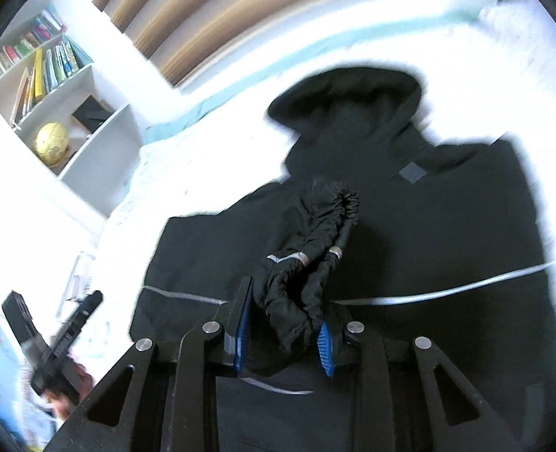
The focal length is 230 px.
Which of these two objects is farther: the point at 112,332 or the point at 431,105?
the point at 112,332

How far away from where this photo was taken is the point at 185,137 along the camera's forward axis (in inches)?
33.40

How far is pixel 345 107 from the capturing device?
0.332 m

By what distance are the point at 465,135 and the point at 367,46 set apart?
19.16 inches

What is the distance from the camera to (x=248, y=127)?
0.554 metres

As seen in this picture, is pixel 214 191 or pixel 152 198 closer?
pixel 214 191

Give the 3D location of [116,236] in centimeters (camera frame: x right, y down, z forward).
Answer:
(-63.7, 3.9, 73.5)

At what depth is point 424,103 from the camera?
0.906ft

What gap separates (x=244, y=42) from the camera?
0.637 metres

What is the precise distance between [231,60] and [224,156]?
51.2 cm

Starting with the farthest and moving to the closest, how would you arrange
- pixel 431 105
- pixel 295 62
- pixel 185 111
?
pixel 185 111, pixel 295 62, pixel 431 105

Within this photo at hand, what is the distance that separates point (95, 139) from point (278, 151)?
0.948 metres

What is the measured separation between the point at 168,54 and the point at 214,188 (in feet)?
2.372

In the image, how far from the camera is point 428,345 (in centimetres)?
6.2

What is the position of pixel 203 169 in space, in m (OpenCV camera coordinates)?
(-0.198, -0.150, 0.569)

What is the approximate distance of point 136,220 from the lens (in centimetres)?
71.0

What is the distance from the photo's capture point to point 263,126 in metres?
0.512

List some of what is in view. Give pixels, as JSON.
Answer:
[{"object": "bunched black sleeve", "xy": [313, 254]}, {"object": "white bookshelf", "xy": [54, 102]}]
